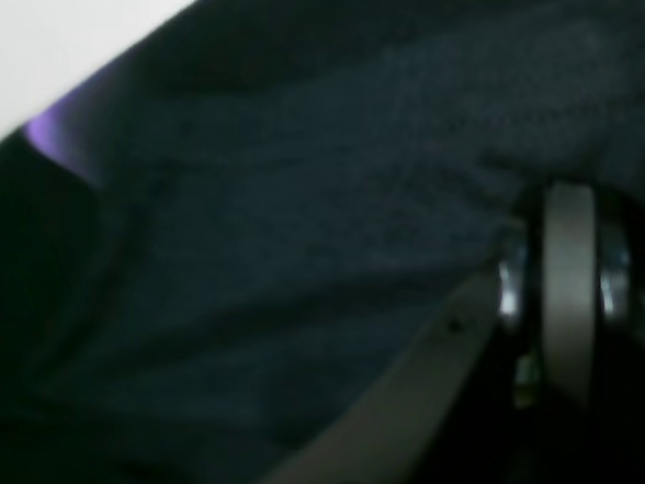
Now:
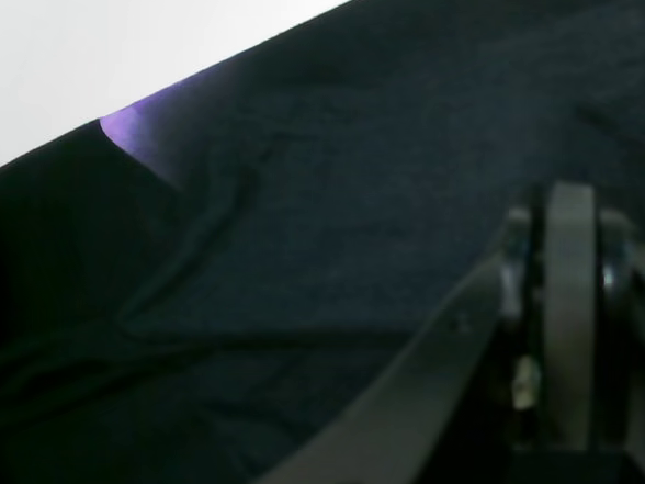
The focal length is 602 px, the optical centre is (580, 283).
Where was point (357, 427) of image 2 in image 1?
on the gripper
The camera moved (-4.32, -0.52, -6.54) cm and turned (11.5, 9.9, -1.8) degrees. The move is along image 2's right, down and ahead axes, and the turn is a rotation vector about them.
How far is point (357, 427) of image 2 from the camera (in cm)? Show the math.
In image 1: it moves with the camera, so can't triangulate
Depth by eye ≈ 6.7 cm
